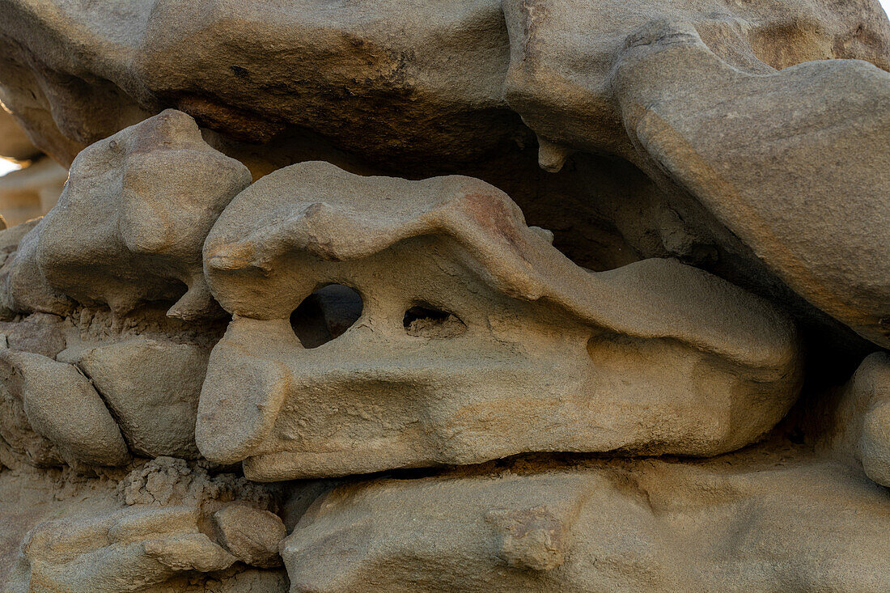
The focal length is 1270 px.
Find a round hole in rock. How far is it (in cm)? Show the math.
Pixel: (326, 315)
Edge pixels: (296, 335), (358, 293)
Span in pixels = √((358 - 296)² + (335 - 293)²) = 75 px
Actual span ≈ 12.1 cm
Distance from the camera = focal length · actual span / span in pixels = 1270 · 12.1 / 75 = 204.9 cm
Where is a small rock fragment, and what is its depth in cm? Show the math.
Pixel: (250, 534)
Edge pixels: (215, 513), (281, 556)
Span in pixels = √((281 - 215)² + (556 - 513)²) = 79 px
Actual span ≈ 11.4 cm
Distance from the camera = focal length · actual span / span in pixels = 1270 · 11.4 / 79 = 183.3 cm
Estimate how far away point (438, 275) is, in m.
1.82
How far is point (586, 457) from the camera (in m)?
1.83
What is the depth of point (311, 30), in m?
1.97
